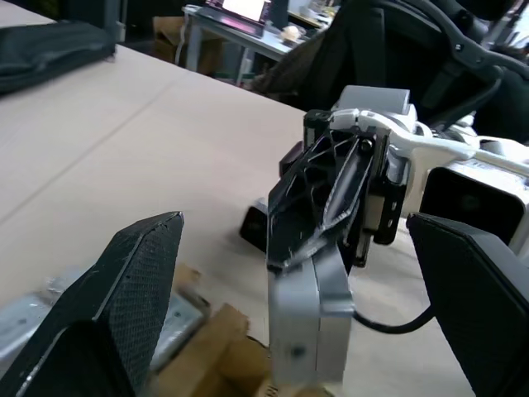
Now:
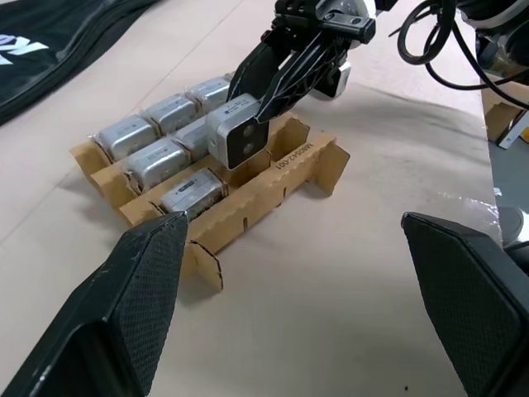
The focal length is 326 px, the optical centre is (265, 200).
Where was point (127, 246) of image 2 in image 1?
on the gripper
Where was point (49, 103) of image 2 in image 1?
out of view
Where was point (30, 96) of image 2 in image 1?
out of view
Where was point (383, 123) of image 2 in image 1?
hidden
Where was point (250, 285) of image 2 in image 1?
out of view
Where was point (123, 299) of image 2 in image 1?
on the gripper
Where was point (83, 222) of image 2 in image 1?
out of view
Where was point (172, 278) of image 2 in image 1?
on the gripper
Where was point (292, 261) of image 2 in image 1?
out of view
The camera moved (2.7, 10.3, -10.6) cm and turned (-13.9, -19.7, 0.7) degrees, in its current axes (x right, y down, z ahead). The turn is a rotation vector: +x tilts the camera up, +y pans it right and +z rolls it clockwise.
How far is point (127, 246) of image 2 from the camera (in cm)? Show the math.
Same point in image 1: it moves with the camera, so can't triangulate
Depth ≈ 7.3 cm
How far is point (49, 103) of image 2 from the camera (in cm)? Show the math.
Same point in image 1: out of view, so can't triangulate
Depth ≈ 34.1 cm
